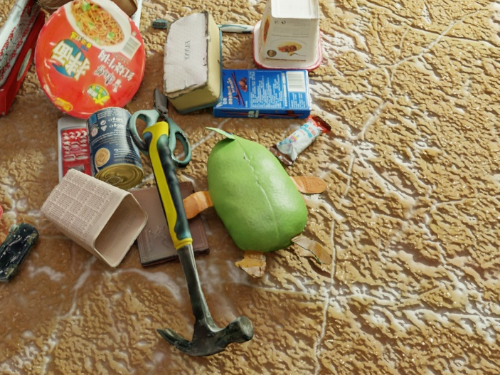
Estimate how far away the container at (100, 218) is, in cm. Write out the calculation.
Opposite edges: (56, 185), (135, 240)
True size ~ 13.5 cm
Size in the image = sqrt((135 - 56)**2 + (240 - 185)**2) = 96 px
Focal length ~ 650 px
Depth = focal length * true size / size in the image = 650 * 13.5 / 96 = 91.4 cm
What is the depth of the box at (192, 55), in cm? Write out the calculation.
Opposite edges: (192, 14), (192, 111)
True size ~ 16.2 cm
Size in the image = 111 - 14 = 97 px
Depth = focal length * true size / size in the image = 650 * 16.2 / 97 = 108.6 cm
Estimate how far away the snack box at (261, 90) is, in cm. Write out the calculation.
Opposite edges: (213, 107), (310, 109)
True size ~ 16.1 cm
Size in the image = sqrt((310 - 213)**2 + (109 - 107)**2) = 97 px
Depth = focal length * true size / size in the image = 650 * 16.1 / 97 = 107.9 cm
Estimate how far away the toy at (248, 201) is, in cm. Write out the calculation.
Opposite edges: (256, 142), (256, 277)
True size ~ 19.1 cm
Size in the image = 277 - 142 = 135 px
Depth = focal length * true size / size in the image = 650 * 19.1 / 135 = 92.0 cm
